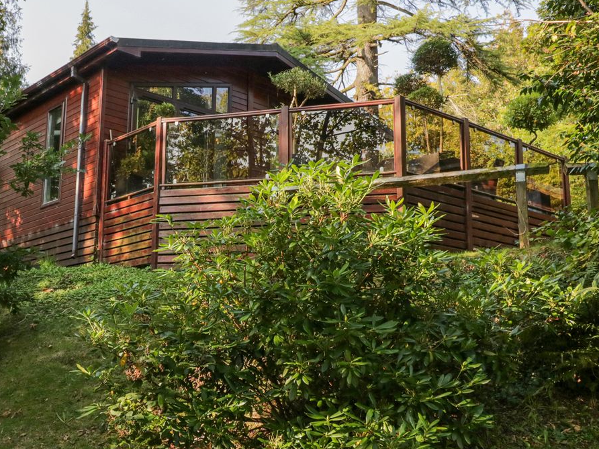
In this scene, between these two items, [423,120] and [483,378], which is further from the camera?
[423,120]

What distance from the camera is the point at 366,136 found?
1151 centimetres

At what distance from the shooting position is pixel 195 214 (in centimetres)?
1136

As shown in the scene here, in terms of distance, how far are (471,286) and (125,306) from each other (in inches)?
108

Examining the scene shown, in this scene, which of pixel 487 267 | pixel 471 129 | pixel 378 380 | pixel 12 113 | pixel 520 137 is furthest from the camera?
pixel 520 137

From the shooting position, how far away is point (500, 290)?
570 centimetres

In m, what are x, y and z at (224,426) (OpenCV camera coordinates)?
(-0.53, 1.43, 4.63)

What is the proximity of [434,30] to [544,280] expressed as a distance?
15863 mm

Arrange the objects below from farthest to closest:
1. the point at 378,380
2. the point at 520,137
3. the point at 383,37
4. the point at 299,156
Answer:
the point at 520,137 → the point at 383,37 → the point at 299,156 → the point at 378,380

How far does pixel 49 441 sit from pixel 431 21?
17320 mm

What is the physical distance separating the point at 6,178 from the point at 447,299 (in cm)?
1554

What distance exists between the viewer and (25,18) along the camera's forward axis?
121 feet

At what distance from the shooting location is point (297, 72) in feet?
47.8

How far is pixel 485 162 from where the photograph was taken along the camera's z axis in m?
14.3

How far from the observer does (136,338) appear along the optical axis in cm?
488

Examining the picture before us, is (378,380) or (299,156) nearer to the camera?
(378,380)

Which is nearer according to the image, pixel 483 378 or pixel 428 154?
pixel 483 378

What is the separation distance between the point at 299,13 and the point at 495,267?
1857cm

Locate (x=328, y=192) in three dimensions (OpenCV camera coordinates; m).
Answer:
(0.21, -0.24, 4.99)

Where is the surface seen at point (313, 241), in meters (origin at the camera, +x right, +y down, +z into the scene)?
(0.10, 0.12, 4.77)

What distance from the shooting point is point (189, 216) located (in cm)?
1135

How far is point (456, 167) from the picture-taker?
1200cm

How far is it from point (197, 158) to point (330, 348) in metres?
7.80
